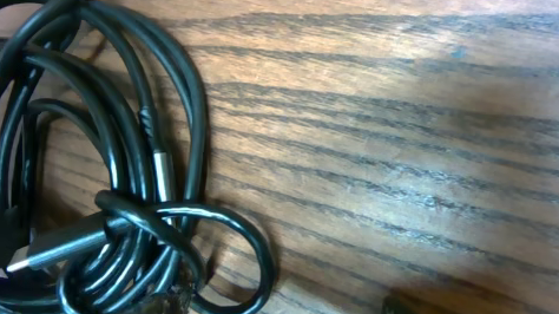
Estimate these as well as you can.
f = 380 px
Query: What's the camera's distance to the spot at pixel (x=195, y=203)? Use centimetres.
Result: Estimated at 11.3 centimetres.
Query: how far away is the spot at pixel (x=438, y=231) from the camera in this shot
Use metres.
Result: Roughly 0.091 metres from the viewpoint.
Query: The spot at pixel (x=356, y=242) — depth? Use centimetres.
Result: It's about 10.0 centimetres away.
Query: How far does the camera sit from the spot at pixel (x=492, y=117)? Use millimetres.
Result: About 86 millimetres from the camera.
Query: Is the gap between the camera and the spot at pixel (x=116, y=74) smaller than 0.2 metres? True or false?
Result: true
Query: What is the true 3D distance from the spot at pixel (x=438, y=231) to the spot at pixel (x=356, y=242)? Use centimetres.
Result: 2.1 centimetres or so.
